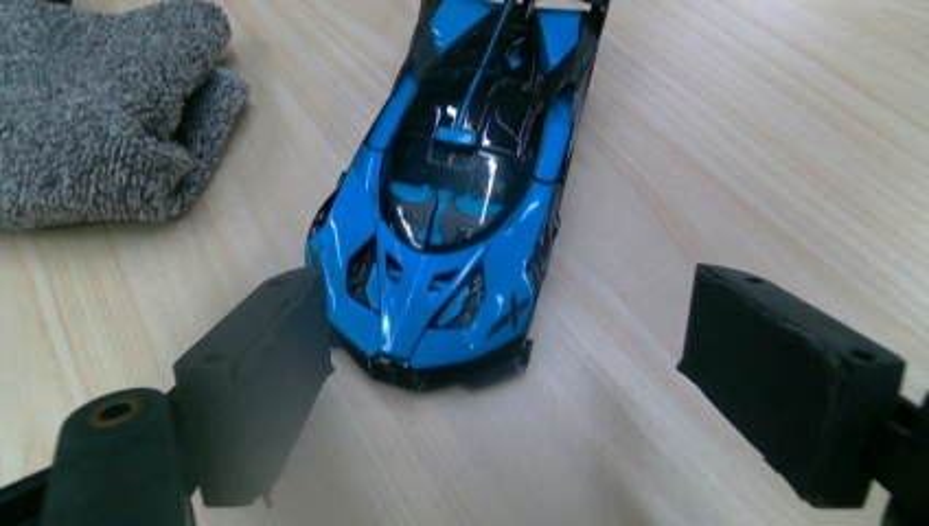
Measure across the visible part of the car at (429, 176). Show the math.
Actual size ≈ 6.3 cm
Endpoints: (353, 160), (557, 205)
Size in the image = √((557 − 353)² + (205 − 160)²) = 209 px
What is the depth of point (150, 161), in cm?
14.1
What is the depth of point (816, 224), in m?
0.155
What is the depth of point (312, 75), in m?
0.202
